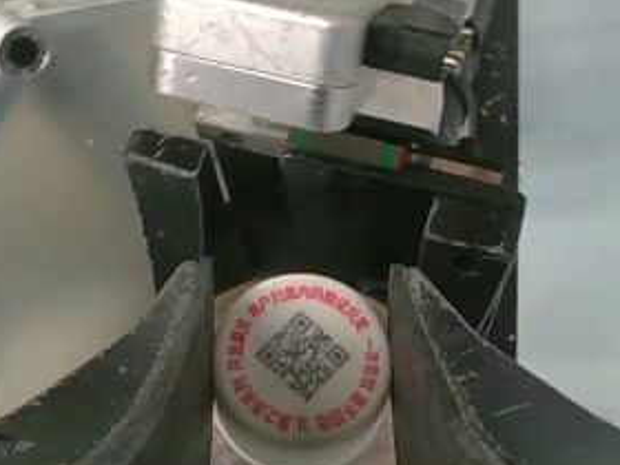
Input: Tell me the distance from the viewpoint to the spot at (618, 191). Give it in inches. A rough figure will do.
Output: About 21 in
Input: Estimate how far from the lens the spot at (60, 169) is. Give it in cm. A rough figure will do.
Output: About 73 cm
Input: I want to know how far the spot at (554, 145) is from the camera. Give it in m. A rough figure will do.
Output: About 0.58 m
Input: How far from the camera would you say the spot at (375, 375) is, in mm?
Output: About 135 mm
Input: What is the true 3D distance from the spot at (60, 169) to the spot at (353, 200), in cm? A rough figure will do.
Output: About 55 cm
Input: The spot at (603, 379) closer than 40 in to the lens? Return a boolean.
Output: True
